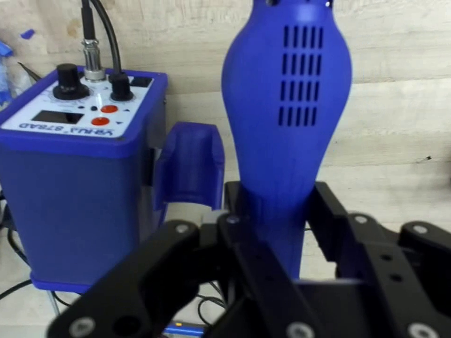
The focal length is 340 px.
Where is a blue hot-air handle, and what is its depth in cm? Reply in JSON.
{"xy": [286, 80], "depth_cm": 12.5}
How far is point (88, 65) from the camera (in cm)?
28.7
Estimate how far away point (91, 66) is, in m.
0.29
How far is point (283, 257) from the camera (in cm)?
16.5
